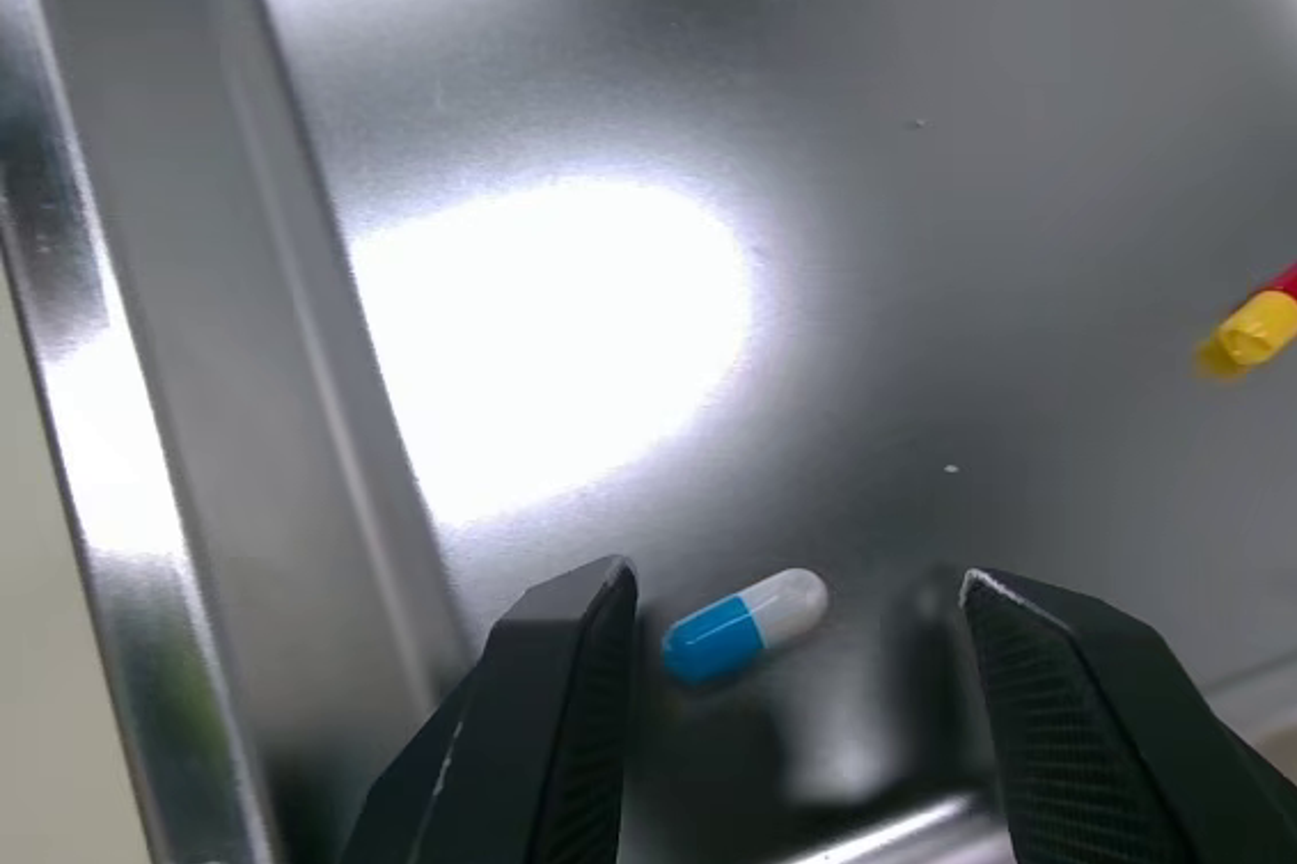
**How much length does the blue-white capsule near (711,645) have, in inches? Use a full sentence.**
A ruler laid along the blue-white capsule near (711,645) would read about 0.9in.

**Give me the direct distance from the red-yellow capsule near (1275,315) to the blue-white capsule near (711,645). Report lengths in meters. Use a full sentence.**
The direct distance between the red-yellow capsule near (1275,315) and the blue-white capsule near (711,645) works out to 0.092m.

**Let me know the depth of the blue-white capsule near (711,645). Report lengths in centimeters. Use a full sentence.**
The depth of the blue-white capsule near (711,645) is 11.0cm.

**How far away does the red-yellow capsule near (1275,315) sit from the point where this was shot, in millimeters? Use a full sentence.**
From the viewpoint of this photo, the red-yellow capsule near (1275,315) is 125mm away.

